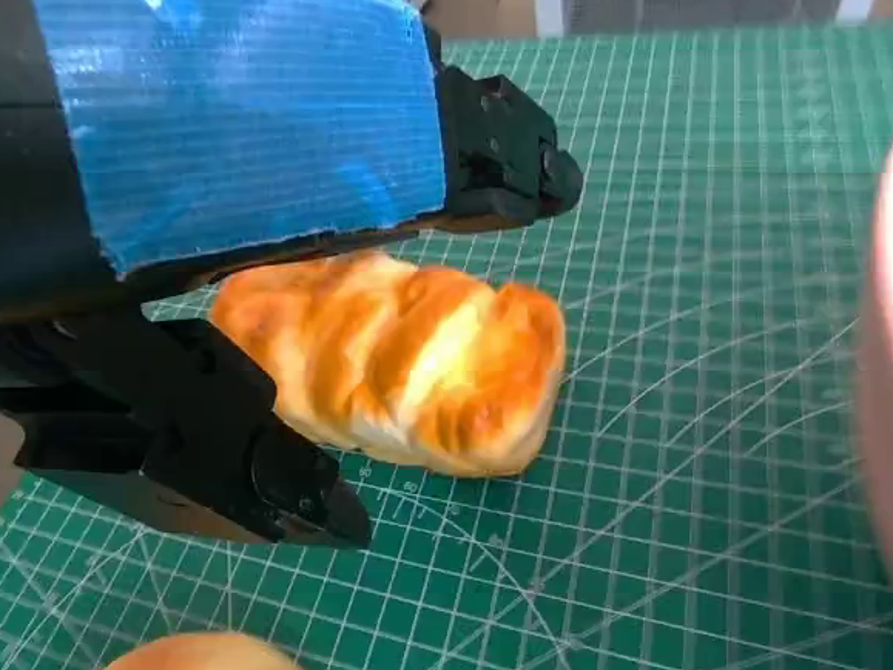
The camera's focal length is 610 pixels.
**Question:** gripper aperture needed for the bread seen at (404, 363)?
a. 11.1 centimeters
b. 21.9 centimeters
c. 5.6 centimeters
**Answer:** c

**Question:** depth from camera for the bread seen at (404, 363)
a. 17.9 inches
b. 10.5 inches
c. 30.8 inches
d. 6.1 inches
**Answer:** d

